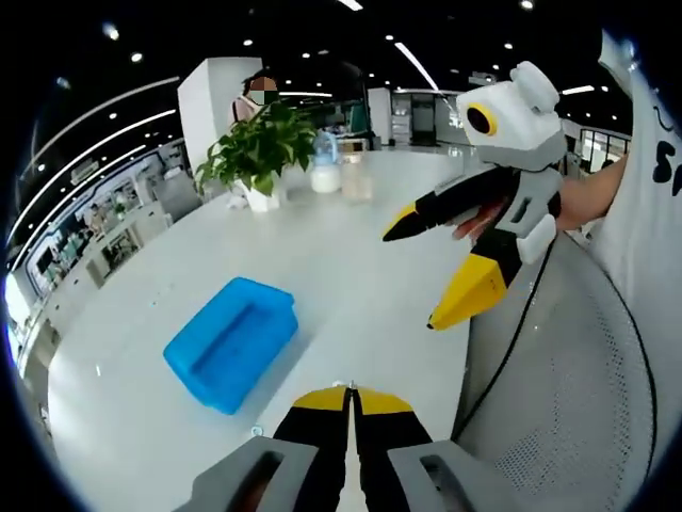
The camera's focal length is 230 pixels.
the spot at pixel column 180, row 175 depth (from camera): 1.768m.
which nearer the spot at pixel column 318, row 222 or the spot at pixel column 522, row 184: The spot at pixel column 522, row 184.
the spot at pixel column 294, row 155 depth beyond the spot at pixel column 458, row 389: 0.347m.
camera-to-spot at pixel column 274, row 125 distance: 0.505m.
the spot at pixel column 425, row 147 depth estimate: 4.802m.
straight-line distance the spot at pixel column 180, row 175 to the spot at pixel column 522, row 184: 2.851m.
